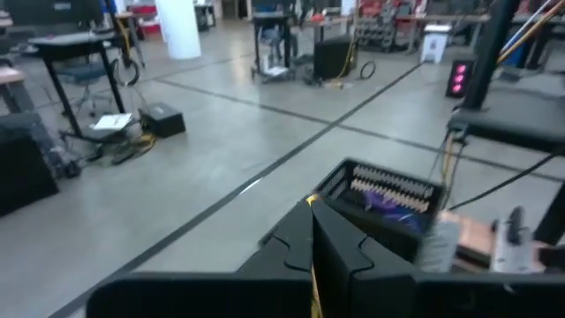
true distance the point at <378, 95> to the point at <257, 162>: 2.24 metres
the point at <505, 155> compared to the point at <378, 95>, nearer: the point at <505, 155>
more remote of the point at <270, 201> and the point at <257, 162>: the point at <257, 162>
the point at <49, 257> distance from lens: 1.71 metres
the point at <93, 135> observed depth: 3.02 metres
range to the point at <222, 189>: 2.23 metres
